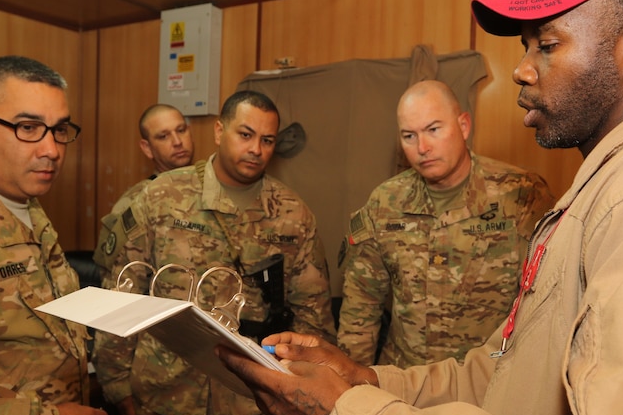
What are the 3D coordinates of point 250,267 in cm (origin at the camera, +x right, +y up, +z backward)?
(-27, -26, -255)

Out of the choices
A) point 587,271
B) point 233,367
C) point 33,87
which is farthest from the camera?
point 33,87

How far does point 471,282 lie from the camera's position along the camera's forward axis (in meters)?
2.39

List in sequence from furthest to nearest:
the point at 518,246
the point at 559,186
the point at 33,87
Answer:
the point at 559,186, the point at 518,246, the point at 33,87

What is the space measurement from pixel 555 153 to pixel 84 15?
3.51 metres

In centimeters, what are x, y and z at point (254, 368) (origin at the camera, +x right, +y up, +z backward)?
(-9, -25, -89)

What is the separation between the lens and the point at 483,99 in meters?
3.19

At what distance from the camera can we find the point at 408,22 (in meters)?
3.38

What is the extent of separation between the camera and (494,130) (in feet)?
10.4

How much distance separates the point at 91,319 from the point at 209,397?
1783 millimetres

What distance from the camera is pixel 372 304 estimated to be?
8.35 ft

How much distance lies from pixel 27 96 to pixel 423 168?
1492 mm

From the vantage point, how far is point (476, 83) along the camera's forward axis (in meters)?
3.18

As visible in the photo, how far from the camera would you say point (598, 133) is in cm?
94

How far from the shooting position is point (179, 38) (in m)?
4.16

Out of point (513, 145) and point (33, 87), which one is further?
point (513, 145)

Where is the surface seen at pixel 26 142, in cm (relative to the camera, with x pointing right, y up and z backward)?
(-84, 19, -176)

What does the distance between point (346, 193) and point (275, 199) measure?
91cm

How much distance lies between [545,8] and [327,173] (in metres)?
2.77

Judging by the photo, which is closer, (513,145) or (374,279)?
(374,279)

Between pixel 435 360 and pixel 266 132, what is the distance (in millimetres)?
1267

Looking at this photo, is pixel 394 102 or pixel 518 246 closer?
pixel 518 246

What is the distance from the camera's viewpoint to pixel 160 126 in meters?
3.74
